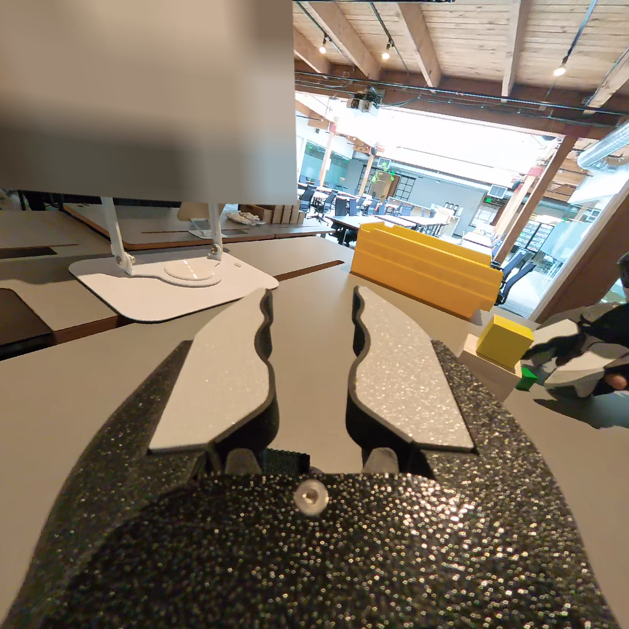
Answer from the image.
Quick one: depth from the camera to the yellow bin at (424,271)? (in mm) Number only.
532
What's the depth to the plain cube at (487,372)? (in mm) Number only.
192
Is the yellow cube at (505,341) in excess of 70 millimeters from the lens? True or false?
True.
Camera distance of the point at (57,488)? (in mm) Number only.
138
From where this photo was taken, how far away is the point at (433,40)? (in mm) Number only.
4041
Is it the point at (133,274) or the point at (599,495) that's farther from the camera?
point at (133,274)
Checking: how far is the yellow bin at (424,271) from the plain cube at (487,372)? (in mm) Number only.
374
